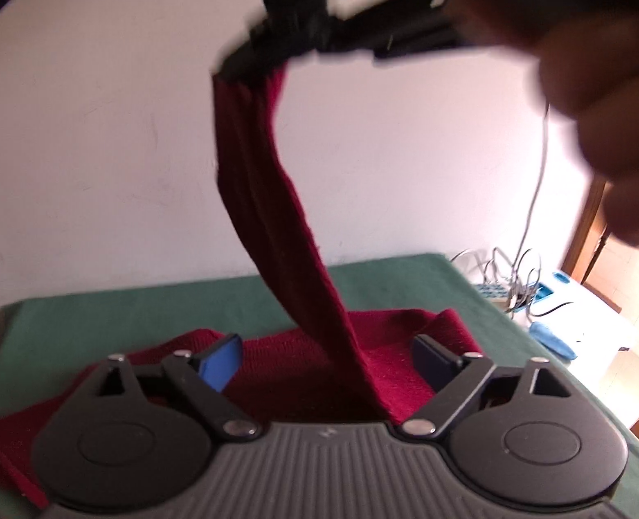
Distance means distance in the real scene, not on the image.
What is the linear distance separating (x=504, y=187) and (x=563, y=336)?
14.90 inches

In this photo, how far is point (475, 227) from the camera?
23.36 inches

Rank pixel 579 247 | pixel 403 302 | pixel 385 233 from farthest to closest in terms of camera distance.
1. pixel 579 247
2. pixel 385 233
3. pixel 403 302

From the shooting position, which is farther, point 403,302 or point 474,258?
point 474,258

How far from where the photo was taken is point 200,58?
0.29 m

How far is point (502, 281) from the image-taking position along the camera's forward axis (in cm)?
69.4

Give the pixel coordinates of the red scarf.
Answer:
(276,222)

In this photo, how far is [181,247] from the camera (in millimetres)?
394

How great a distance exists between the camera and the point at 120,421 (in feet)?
0.17

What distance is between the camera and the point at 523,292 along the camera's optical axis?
0.64 meters

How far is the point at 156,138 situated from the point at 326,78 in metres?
0.23

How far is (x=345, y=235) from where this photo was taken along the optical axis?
487 millimetres

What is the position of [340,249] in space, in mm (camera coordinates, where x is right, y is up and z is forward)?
(35, 17, 494)

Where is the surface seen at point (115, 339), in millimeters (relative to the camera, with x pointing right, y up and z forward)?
(-248, -96, 302)

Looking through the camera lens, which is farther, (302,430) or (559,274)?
(559,274)

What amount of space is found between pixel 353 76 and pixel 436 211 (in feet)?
0.95

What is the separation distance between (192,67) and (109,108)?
0.382 ft

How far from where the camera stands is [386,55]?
0.10 metres
